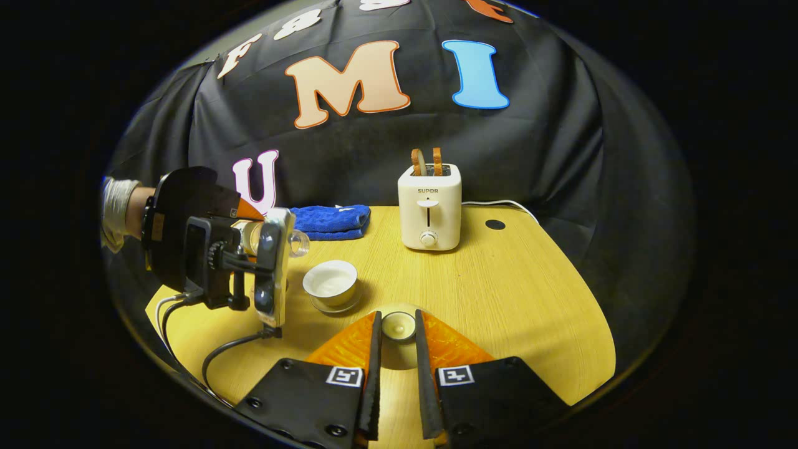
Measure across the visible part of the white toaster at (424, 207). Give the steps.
True span ≈ 11.8 cm
Edges: (399, 209), (461, 206)
Span in pixels = sqrt((461 - 399)^2 + (209 - 206)^2) = 62 px
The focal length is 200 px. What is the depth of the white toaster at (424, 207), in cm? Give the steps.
Depth = focal length * true span / span in pixels = 200 * 11.8 / 62 = 38.1 cm
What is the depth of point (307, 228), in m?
0.511
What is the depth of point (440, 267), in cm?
37.1
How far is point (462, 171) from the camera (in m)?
0.542
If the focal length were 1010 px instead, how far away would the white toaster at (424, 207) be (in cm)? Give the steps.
Depth = focal length * true span / span in pixels = 1010 * 11.8 / 62 = 192.2 cm
